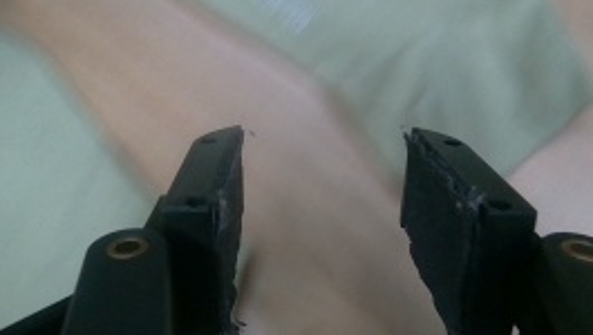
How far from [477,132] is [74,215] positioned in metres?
0.127

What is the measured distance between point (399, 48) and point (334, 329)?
92 millimetres

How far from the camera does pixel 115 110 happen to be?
158mm

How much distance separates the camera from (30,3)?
17.0 cm

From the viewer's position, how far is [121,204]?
0.146 m

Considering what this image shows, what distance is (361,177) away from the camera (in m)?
0.151

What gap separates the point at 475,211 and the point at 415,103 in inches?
3.49

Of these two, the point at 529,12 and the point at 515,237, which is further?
the point at 529,12

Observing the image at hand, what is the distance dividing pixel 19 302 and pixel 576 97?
0.597 feet

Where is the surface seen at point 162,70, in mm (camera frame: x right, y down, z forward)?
(-46, -33, 162)

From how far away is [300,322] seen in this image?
0.140 meters

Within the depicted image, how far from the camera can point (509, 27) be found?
0.164m

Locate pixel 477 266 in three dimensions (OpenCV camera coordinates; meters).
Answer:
(0.027, 0.015, 0.074)

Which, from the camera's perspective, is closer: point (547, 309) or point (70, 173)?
point (547, 309)

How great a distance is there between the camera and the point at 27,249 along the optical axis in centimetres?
14.3

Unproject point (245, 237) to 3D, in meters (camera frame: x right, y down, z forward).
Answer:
(-0.016, 0.021, 0.147)

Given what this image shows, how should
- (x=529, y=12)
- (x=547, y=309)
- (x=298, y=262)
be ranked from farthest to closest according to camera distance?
(x=529, y=12) → (x=298, y=262) → (x=547, y=309)

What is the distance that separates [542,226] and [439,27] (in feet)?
0.234

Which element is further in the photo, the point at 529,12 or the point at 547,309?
the point at 529,12

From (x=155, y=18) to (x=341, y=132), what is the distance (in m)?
0.077

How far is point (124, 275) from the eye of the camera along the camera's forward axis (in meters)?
0.064

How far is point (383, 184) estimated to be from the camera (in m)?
0.151

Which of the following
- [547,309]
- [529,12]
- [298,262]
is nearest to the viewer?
[547,309]
